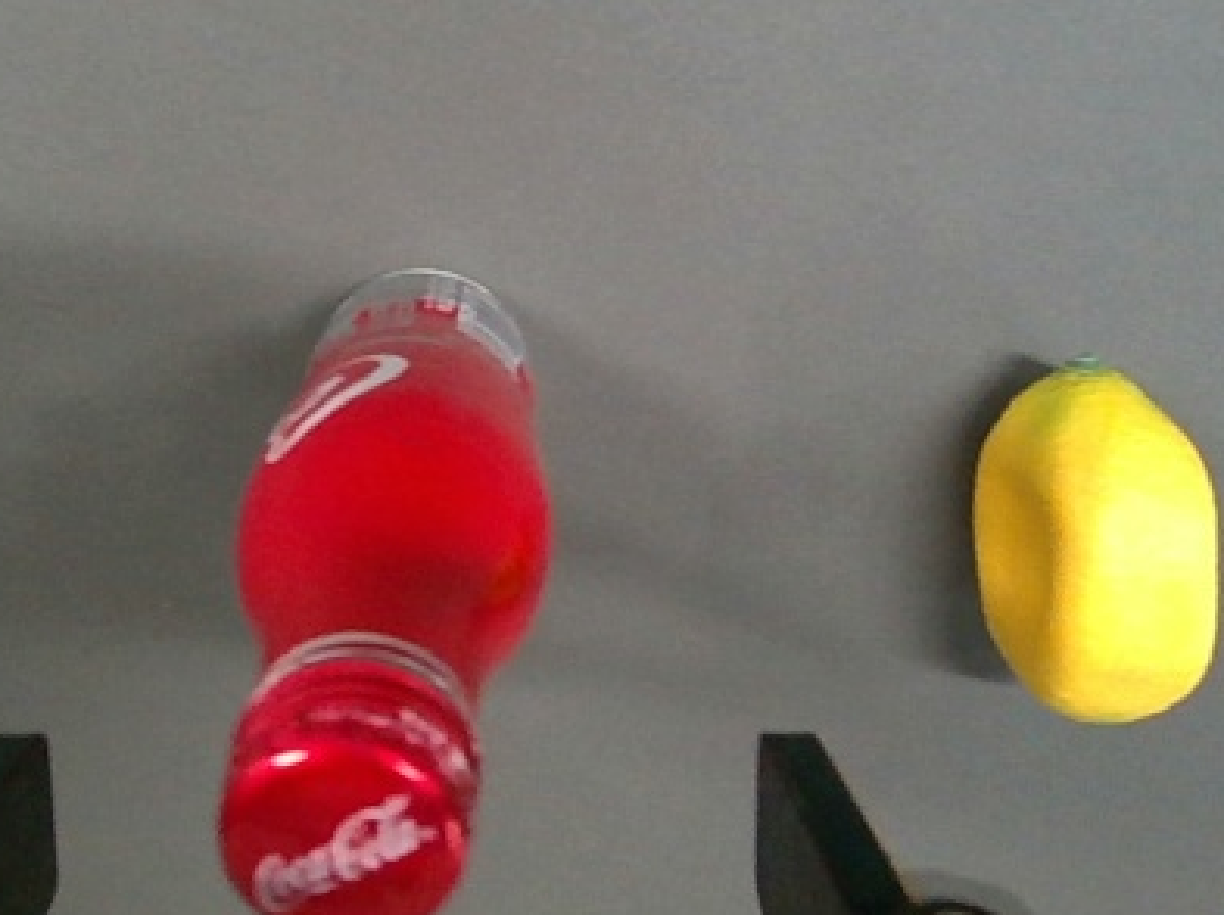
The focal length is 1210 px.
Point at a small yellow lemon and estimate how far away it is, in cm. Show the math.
Position in the image: (1097, 543)
Endpoints: (1094, 368), (1094, 723)
Apparent size = 723 − 368 = 355 px
Real size ≈ 8.2 cm
Distance from the camera = focal length × real size ÷ apparent size = 1210 × 8.2 ÷ 355 = 27.9 cm
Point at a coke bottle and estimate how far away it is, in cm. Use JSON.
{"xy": [381, 589], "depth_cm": 14.7}
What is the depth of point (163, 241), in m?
0.290
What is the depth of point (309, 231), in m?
0.290
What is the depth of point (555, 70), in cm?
28.0
